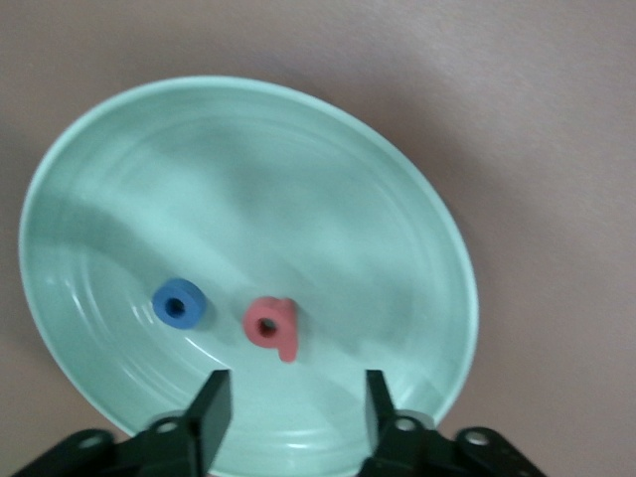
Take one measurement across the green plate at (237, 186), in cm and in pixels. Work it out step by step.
Actual size ≈ 19.3 cm
Edge pixels: (34, 177), (464, 378)
Apparent size = √((464 − 34)² + (378 − 177)²) = 475 px
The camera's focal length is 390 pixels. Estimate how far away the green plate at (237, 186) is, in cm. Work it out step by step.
Distance from the camera = focal length × actual size ÷ apparent size = 390 × 19.3 ÷ 475 = 15.8 cm
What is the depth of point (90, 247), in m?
0.181
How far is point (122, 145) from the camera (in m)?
0.155
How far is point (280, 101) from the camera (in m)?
0.134
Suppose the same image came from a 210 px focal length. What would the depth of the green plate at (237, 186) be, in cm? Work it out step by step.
Distance from the camera = focal length × actual size ÷ apparent size = 210 × 19.3 ÷ 475 = 8.5 cm
